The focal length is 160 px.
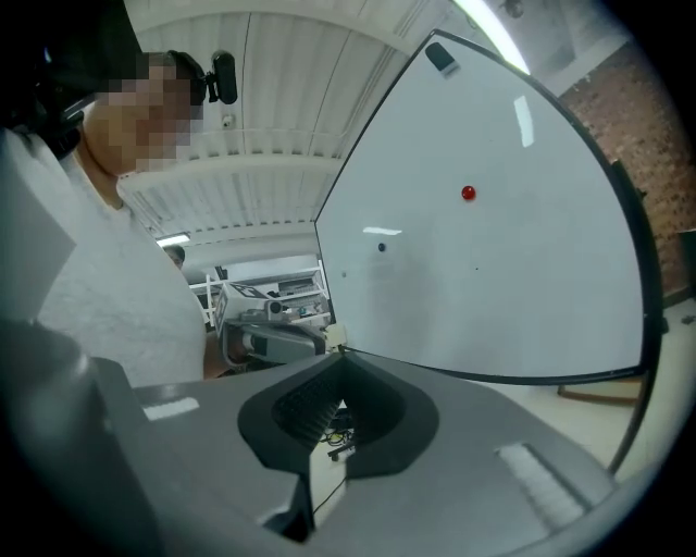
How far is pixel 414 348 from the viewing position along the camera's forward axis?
46.9 centimetres

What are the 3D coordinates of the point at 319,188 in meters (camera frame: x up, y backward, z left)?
(1.490, -2.581, 0.498)

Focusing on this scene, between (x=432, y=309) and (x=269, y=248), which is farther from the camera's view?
(x=269, y=248)

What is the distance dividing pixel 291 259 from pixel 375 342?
11.708ft

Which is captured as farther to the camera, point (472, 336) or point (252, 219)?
point (252, 219)

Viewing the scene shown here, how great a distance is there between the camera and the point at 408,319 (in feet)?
1.598

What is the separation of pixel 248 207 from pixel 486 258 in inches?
127.87

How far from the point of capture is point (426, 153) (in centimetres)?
35.1

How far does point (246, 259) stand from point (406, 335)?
3.654 metres

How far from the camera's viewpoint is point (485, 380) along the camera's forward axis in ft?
0.899

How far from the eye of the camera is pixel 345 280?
33.26 inches

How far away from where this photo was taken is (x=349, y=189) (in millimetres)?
714

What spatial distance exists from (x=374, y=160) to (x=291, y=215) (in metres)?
3.015

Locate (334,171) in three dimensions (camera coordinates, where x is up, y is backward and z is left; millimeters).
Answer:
(1536, -2162, 206)

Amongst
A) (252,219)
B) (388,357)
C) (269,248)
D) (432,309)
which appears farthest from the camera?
(269,248)

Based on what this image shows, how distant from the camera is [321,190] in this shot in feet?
8.690

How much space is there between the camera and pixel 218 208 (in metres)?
2.244
